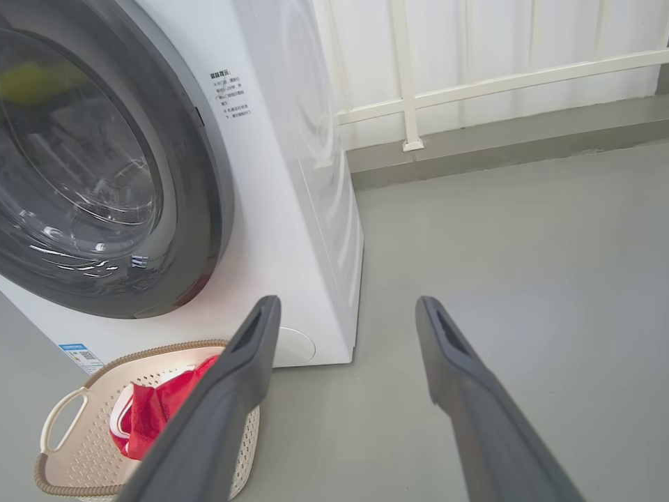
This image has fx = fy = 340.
Operator: Need to know how much deeper the white railing located at (521,80) is than the surface at (86,110). Reply in plain English.
Robot: It's 60 centimetres deeper.
Operator: What's the distance from my viewpoint to the surface at (429,199)? Reply in plain English.
Robot: Somewhere near 99 centimetres.
Operator: Along the viewing direction, how far away is the surface at (618,274)? Reply in plain English.
Robot: Roughly 60 centimetres.
Operator: Measure the straight-line distance from the white railing located at (521,80) to the surface at (461,113). Reply in plain English.
Robot: I'd say 19 centimetres.
Operator: distance camera the surface at (417,192)
Reply in plain English.
Robot: Approximately 103 centimetres.
Operator: Need depth of the surface at (24,473) from the camera. Reply in plain English.
Robot: Its depth is about 57 centimetres.
Operator: How much is the distance from the surface at (429,199) to the surface at (618,274)? Reply in plain English.
Robot: Around 49 centimetres, point to point.
